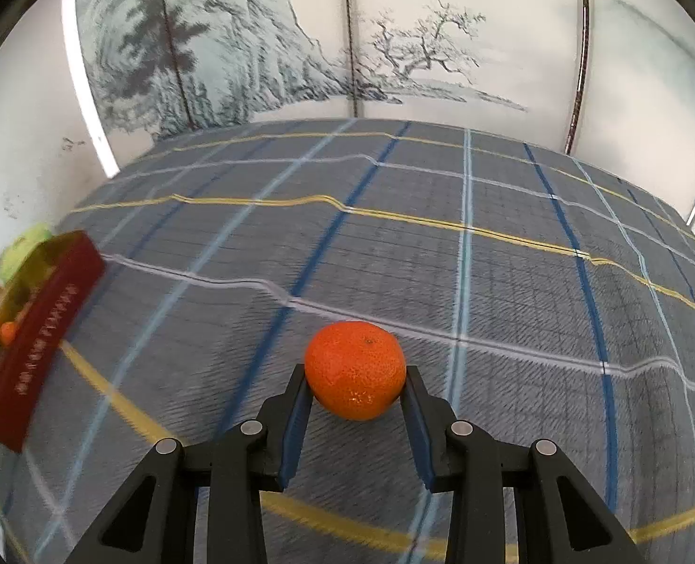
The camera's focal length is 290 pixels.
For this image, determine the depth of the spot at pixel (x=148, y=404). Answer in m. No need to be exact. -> ~0.13 m
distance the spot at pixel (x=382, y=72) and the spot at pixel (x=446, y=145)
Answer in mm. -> ~303 mm
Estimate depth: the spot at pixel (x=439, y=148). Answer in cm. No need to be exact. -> ~36 cm
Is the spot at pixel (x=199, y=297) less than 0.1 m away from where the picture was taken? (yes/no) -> No
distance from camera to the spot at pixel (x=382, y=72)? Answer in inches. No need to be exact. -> ~20 in
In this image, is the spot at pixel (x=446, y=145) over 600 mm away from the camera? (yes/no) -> No
